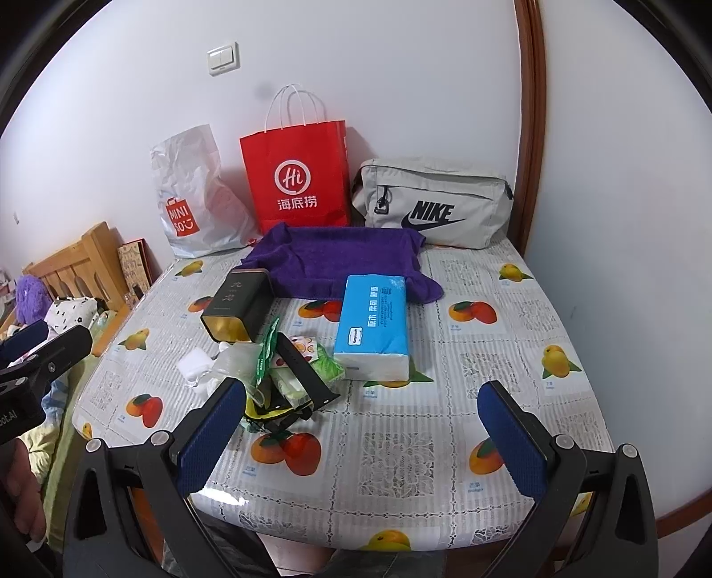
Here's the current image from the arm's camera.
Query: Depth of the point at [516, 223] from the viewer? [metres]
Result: 0.699m
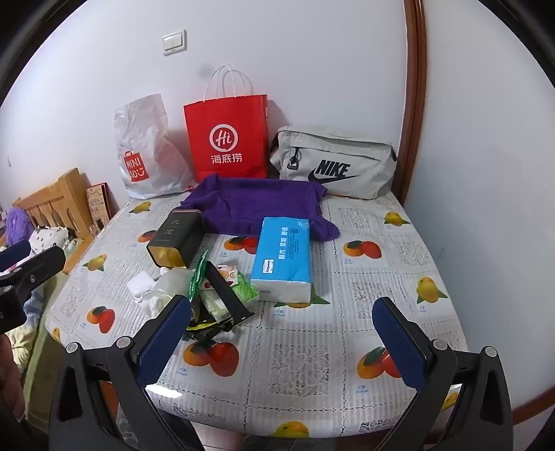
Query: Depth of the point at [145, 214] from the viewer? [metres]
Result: 0.537m
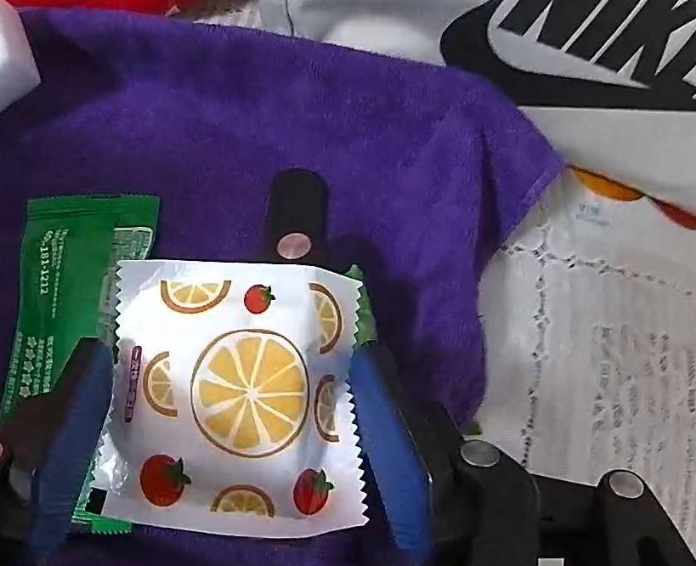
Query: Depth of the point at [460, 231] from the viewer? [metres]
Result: 0.160m
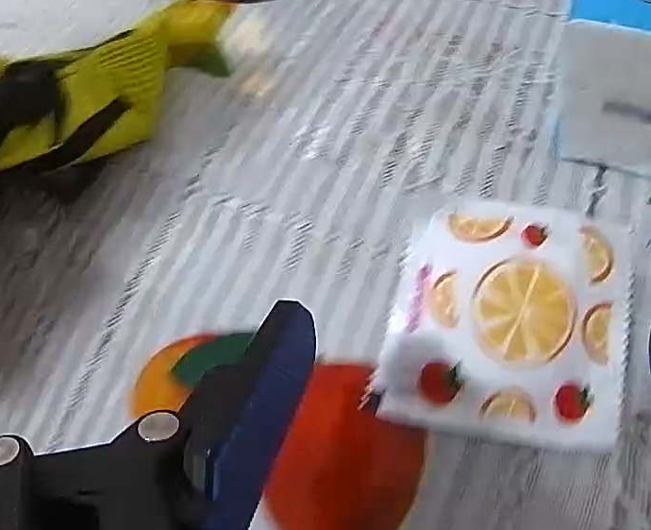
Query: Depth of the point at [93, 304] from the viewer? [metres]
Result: 0.179m
